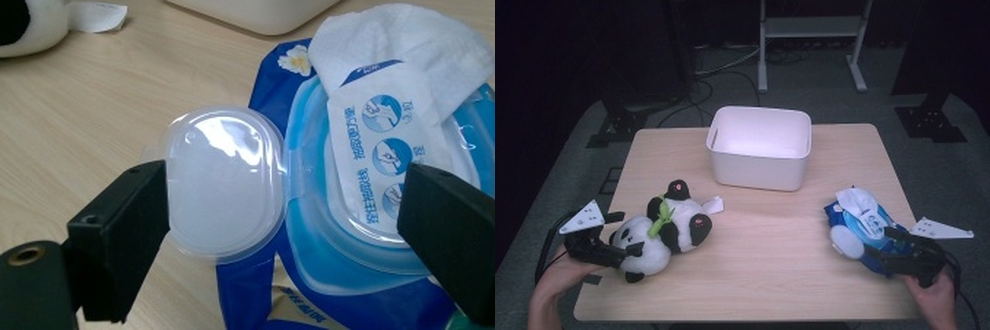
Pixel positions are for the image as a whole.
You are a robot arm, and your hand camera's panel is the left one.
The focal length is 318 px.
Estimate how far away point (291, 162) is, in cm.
15.5
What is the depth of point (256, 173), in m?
0.153
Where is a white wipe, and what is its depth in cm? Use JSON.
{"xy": [412, 48], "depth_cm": 14.7}
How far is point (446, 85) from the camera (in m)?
0.131
